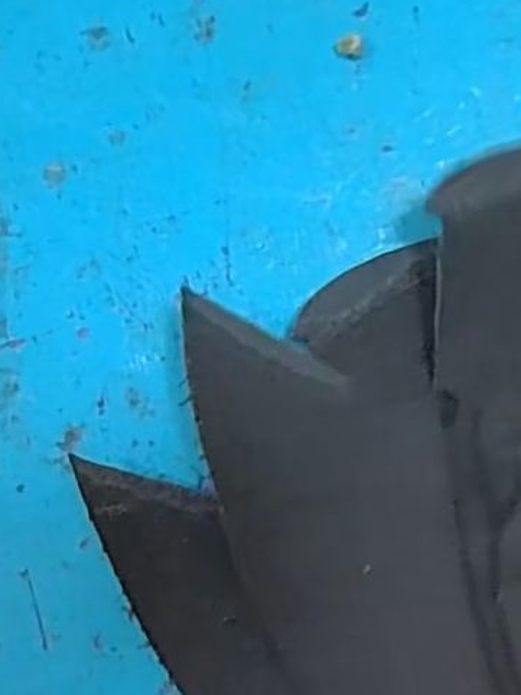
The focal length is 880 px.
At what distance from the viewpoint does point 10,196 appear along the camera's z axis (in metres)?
0.222

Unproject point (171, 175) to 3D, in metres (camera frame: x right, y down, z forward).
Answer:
(-0.022, -0.042, 0.223)

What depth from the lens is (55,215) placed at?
0.222 m

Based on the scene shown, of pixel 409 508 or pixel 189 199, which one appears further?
pixel 189 199

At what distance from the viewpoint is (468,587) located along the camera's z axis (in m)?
0.199

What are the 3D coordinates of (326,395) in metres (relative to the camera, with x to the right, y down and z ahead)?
(0.015, 0.011, 0.205)

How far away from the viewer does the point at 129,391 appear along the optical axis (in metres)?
0.215

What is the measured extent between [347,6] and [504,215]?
6.6cm

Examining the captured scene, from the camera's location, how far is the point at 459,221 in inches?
8.08

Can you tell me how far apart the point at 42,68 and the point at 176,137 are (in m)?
0.039

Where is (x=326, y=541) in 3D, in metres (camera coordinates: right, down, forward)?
(0.015, 0.044, 0.198)

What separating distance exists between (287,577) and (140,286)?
0.260ft

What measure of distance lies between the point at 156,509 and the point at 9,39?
0.408 ft

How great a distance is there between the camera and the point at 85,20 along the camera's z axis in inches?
9.04

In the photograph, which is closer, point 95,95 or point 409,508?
point 409,508

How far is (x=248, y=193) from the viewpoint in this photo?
22.3 centimetres

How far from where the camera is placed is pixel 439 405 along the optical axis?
206mm

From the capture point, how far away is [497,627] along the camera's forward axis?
0.199 m

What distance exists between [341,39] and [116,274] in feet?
0.254

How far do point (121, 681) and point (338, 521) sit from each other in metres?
0.065
